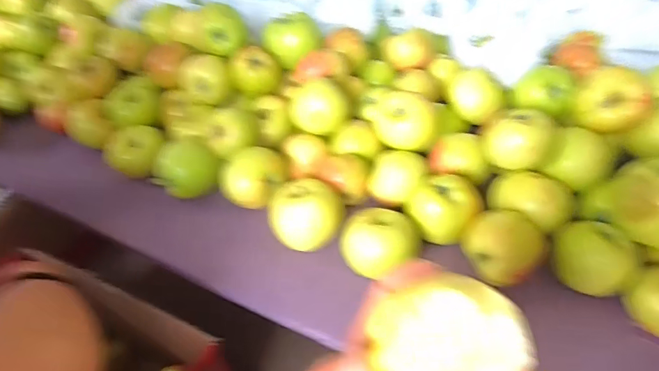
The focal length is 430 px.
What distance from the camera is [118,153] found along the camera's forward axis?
49.5 cm

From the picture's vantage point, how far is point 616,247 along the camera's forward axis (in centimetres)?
37.8

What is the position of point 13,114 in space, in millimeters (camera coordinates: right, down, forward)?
(-451, -102, 604)

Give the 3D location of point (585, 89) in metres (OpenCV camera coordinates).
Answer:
(0.250, -0.093, 0.433)

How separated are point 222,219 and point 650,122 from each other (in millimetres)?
463

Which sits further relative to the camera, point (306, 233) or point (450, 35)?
point (450, 35)

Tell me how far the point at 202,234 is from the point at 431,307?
373 millimetres

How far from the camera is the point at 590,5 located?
1.983 feet

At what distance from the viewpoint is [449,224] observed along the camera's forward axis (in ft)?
1.318

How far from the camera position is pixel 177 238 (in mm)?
471

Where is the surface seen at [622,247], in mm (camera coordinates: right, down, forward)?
(251, 53, 377)

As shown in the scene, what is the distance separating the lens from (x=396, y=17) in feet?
2.039

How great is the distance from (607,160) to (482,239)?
0.493 feet

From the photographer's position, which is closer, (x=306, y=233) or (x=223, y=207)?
(x=306, y=233)

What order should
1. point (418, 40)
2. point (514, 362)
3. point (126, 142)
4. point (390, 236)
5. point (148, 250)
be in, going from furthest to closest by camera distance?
point (418, 40), point (126, 142), point (148, 250), point (390, 236), point (514, 362)

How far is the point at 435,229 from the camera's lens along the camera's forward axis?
40.5cm

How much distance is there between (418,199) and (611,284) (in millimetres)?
177

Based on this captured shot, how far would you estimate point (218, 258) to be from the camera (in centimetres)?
45.1

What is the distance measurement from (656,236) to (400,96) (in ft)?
0.834

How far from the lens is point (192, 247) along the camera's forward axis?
1.512ft

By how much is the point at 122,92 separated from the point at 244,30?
170mm

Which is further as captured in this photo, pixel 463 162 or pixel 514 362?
pixel 463 162

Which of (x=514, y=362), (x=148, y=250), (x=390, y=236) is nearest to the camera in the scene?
(x=514, y=362)
